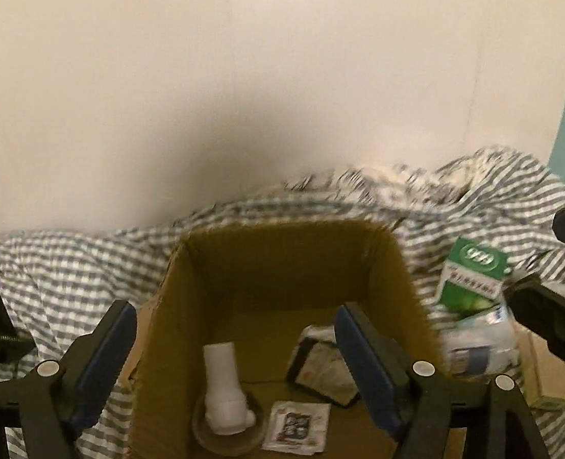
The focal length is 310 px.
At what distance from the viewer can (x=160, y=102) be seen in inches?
15.34

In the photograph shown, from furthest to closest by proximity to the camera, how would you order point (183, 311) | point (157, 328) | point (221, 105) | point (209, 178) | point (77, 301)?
point (209, 178), point (221, 105), point (77, 301), point (183, 311), point (157, 328)

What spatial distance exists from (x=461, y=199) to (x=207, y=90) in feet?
1.508

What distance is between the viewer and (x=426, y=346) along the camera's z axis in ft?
0.767

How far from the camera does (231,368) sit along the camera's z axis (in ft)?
1.040

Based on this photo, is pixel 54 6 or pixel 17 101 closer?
pixel 54 6

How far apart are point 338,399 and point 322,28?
0.458 m

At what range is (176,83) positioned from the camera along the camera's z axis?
37.7cm

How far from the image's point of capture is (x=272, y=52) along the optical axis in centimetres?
37.4

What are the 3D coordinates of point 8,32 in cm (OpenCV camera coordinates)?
(-38.0, -28.7, 25.2)

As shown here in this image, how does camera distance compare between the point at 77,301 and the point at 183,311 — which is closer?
the point at 183,311

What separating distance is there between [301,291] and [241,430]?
0.189 meters

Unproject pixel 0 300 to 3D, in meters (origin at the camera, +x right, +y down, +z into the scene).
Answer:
(-0.429, 0.119, 0.332)

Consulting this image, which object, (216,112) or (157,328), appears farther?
(216,112)

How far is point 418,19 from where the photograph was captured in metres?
0.357

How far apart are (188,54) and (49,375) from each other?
1.331 ft

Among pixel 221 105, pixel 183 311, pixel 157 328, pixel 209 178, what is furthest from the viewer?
pixel 209 178

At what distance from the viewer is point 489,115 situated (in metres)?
0.472

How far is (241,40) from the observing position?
13.99 inches

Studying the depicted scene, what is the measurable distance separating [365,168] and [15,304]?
22.75 inches

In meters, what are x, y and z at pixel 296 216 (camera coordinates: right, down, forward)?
(0.020, -0.019, 0.462)

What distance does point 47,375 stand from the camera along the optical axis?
57 millimetres

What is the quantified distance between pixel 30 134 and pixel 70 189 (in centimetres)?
12.2
